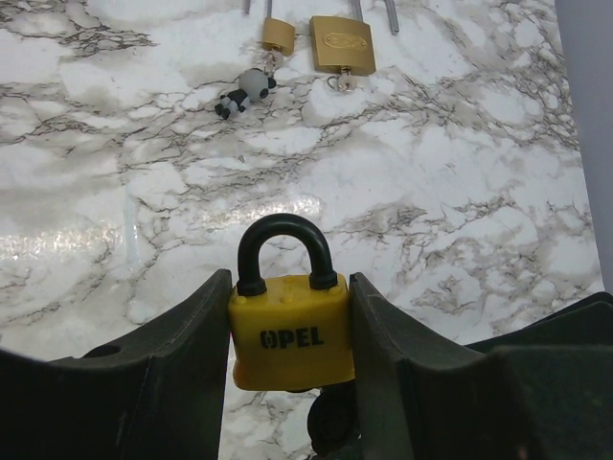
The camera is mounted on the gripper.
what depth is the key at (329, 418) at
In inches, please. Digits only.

6.3

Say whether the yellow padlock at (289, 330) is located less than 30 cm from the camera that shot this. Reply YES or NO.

YES

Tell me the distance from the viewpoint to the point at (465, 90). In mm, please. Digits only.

452

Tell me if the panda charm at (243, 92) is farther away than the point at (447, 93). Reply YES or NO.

NO

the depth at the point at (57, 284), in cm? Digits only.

27.2

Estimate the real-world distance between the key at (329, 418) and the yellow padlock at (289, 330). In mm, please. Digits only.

59

